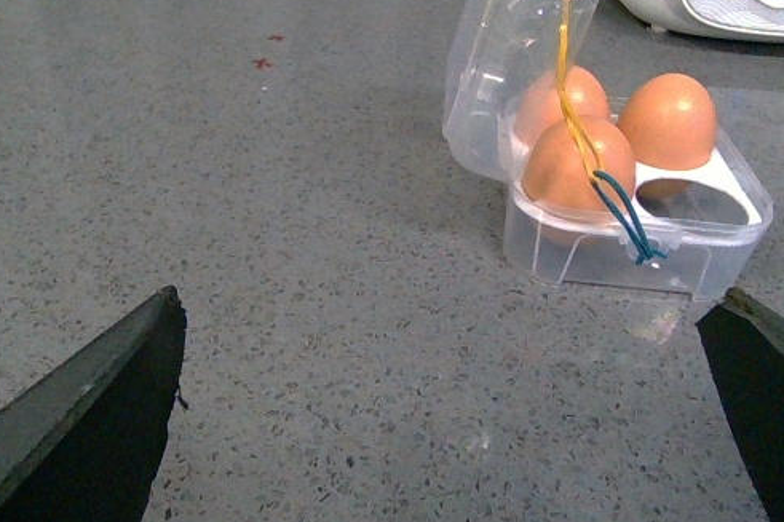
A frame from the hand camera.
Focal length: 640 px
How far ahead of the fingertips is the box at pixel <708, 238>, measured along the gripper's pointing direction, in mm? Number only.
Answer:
109
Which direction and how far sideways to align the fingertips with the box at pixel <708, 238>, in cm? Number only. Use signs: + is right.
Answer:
+10.7
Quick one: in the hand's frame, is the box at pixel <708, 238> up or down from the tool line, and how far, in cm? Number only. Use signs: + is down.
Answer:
+6.4
